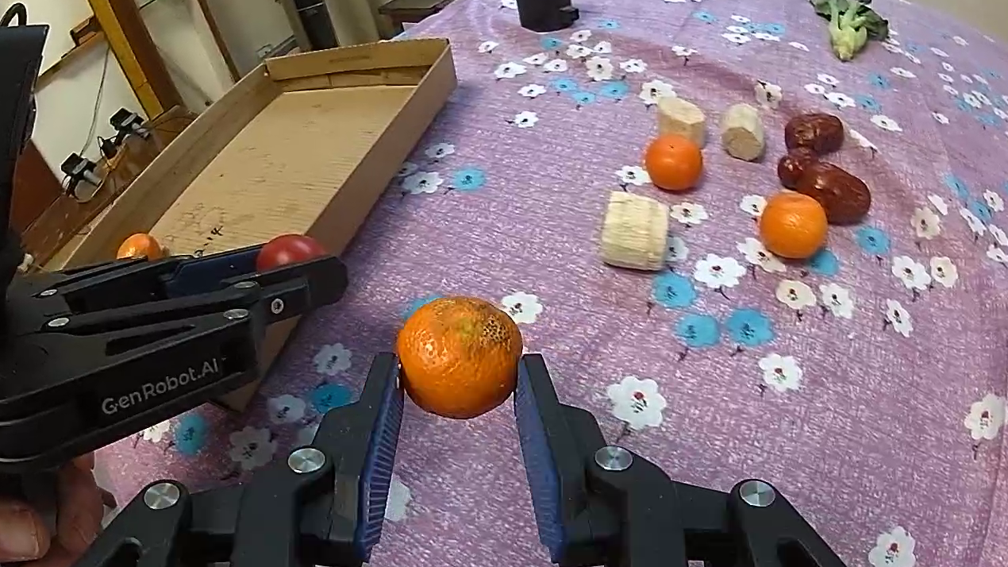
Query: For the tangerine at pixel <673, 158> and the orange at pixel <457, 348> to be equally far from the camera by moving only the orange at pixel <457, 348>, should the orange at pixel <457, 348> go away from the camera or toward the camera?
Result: Away from the camera
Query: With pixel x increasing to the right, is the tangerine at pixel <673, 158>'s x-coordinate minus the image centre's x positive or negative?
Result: Positive
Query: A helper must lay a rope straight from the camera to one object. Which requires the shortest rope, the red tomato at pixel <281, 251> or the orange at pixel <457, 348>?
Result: The orange
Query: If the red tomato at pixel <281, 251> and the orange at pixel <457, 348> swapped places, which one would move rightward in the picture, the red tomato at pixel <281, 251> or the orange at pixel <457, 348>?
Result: The red tomato
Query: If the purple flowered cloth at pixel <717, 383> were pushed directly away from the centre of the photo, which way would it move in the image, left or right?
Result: Right
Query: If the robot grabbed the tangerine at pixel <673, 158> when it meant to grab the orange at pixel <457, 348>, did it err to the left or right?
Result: Right
